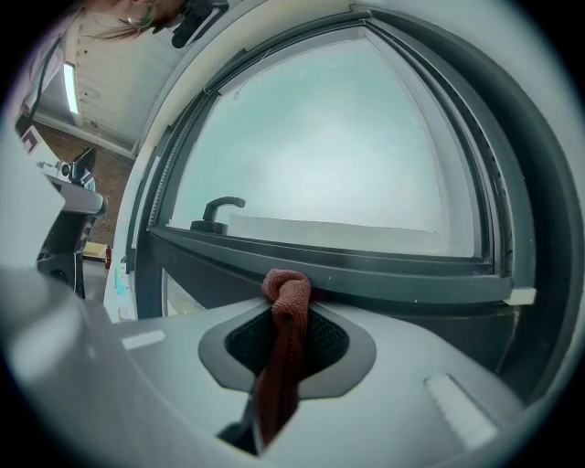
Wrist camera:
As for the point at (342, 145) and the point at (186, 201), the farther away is the point at (186, 201).
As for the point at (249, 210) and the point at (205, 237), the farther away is the point at (249, 210).
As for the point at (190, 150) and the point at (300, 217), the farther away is the point at (190, 150).
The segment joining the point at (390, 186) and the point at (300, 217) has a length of 13cm.
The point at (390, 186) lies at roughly 15cm from the camera.
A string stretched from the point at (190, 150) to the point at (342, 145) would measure 65cm.
